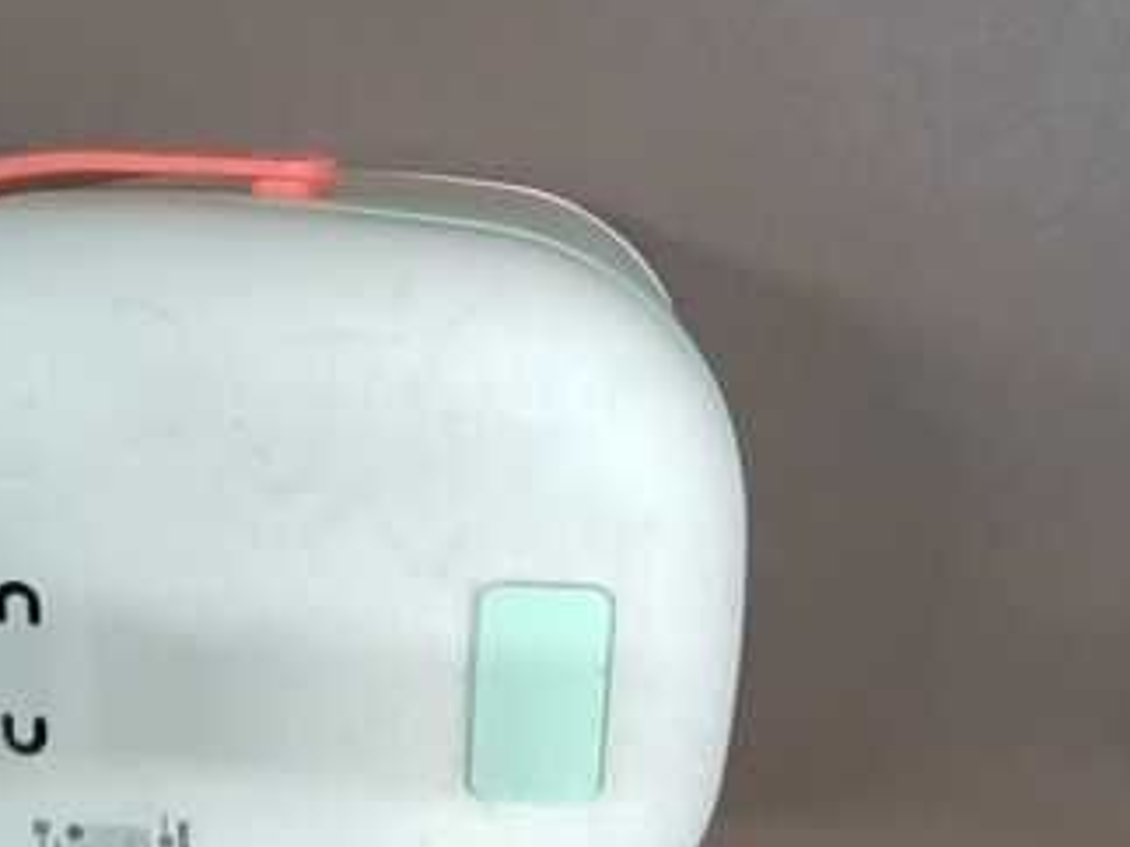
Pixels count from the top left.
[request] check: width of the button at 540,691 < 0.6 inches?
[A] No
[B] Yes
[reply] A
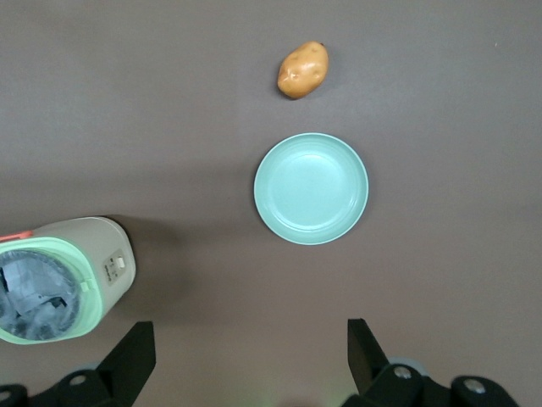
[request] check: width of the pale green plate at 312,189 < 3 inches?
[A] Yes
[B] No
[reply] B
